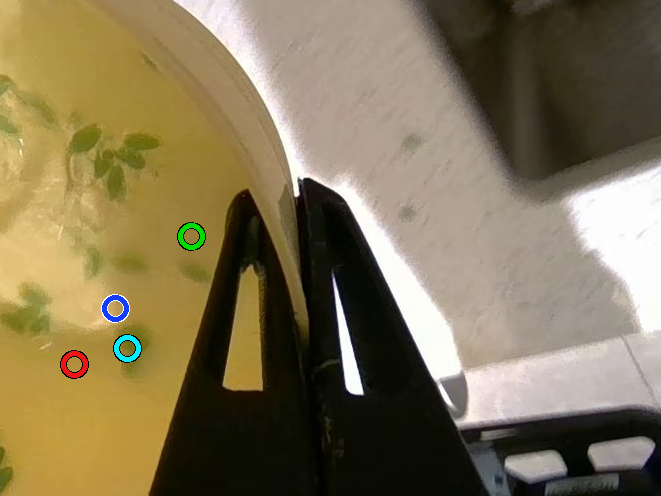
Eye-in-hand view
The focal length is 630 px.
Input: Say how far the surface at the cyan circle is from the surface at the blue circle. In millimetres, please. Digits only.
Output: 12
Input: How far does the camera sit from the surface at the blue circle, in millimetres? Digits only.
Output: 176
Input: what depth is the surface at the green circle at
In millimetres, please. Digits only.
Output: 161
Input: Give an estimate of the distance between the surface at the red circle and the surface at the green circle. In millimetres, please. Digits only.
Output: 57
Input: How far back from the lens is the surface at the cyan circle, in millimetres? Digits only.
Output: 177
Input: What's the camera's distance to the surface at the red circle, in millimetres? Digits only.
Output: 178
